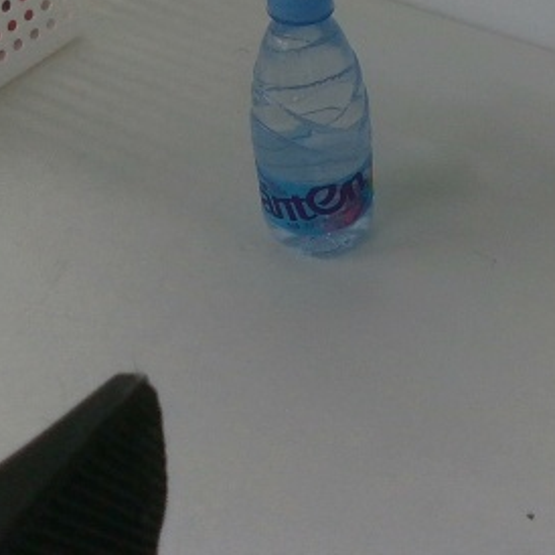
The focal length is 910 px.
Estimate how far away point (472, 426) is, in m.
0.448
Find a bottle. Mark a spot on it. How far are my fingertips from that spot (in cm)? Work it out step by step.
Where the fingertips would meet: pixel (434, 432), depth ≈ 11.9 cm
Bottle: pixel (312, 150), depth ≈ 47.0 cm
Forward = object depth − fingertip depth = 47.0 − 11.9 = 35.1 cm
Right of the fingertips ≈ -4.3 cm
Down from the fingertips ≈ -5.1 cm
Total distance = √(forward² + right² + down²) = √(35.1² + (-4.3)² + (-5.1)²) = 35.7 cm
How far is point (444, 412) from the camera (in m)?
0.454
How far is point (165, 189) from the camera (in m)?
0.566
